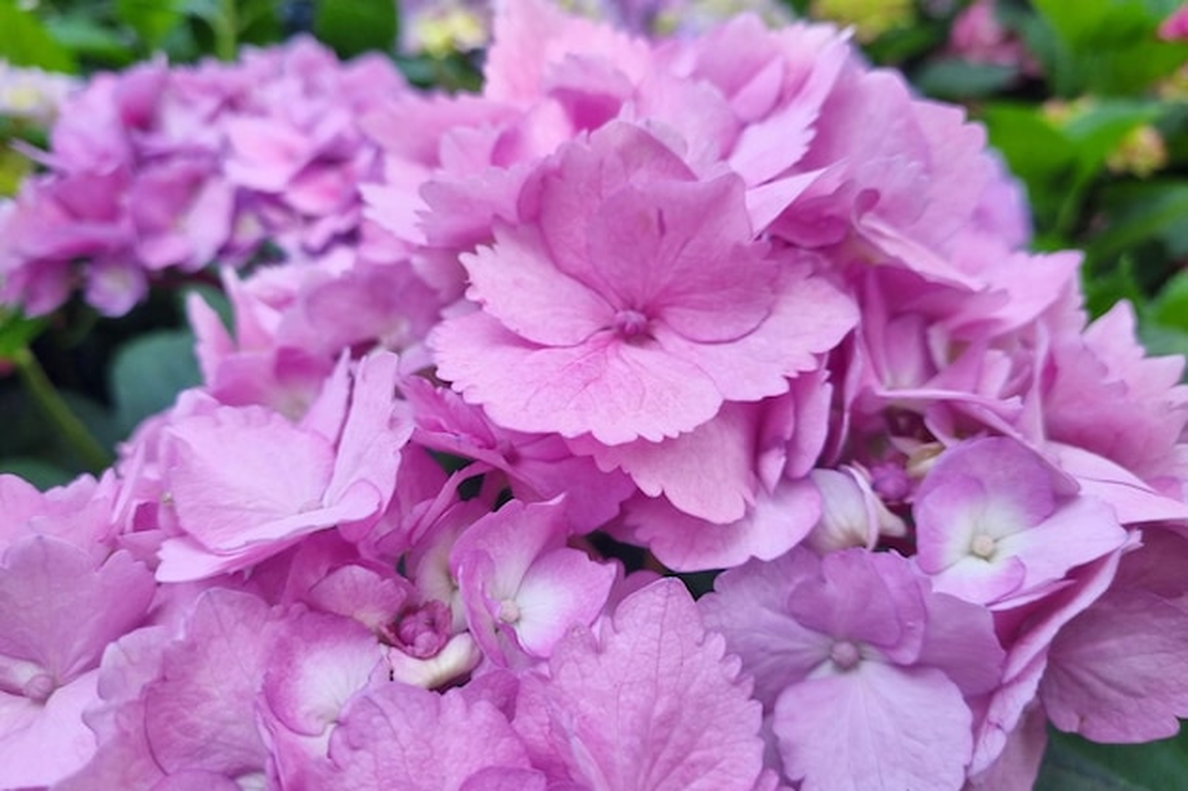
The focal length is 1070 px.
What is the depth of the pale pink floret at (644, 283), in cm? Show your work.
Opposite edges: (735, 173), (502, 425)
True span: about 4.4 cm
Span in pixels = sqrt((735 - 502)^2 + (425 - 173)^2) = 343 px
Distance = focal length * true span / span in pixels = 1070 * 4.4 / 343 = 13.7 cm
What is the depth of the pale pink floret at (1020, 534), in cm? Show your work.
Opposite edges: (938, 591), (1085, 497)
True span: about 2.2 cm
Span in pixels = sqrt((1085 - 938)^2 + (591 - 497)^2) = 174 px
Distance = focal length * true span / span in pixels = 1070 * 2.2 / 174 = 13.5 cm
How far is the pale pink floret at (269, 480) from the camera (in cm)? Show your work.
Opposite edges: (158, 579), (396, 358)
True span: about 4.1 cm
Span in pixels = sqrt((396 - 158)^2 + (579 - 358)^2) = 325 px
Distance = focal length * true span / span in pixels = 1070 * 4.1 / 325 = 13.5 cm
